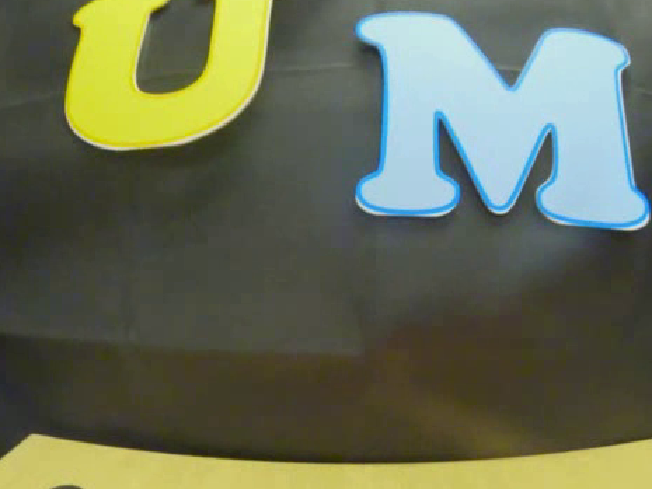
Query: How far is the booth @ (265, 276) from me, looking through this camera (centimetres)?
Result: 55.6
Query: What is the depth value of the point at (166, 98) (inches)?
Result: 22.9
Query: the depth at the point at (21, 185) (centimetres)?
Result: 57.5
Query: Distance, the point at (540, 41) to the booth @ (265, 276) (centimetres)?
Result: 54.7
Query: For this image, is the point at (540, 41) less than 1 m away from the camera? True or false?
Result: true
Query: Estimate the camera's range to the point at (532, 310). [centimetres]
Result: 54.4
